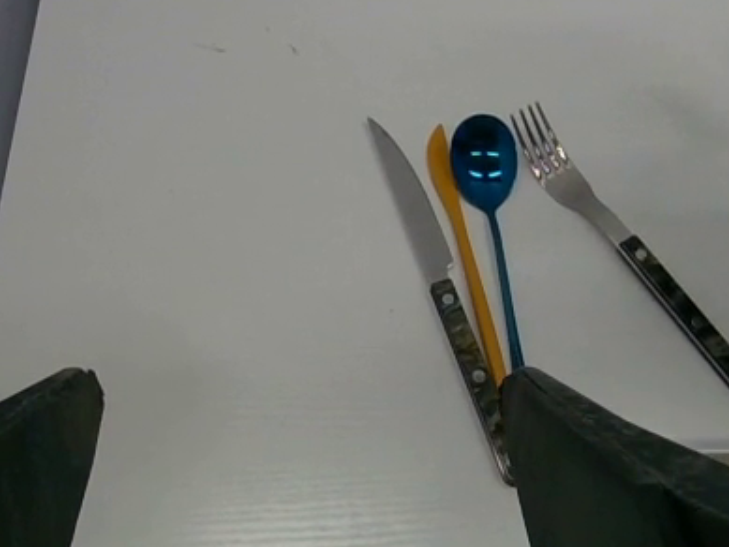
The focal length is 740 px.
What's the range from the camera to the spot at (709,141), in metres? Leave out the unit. 0.455
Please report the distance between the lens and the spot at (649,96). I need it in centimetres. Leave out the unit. 47.0
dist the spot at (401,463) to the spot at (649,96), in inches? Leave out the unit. 11.0
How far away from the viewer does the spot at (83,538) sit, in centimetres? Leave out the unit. 35.2
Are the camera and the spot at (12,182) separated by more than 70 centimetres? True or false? False.
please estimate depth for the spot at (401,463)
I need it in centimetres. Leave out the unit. 36.9
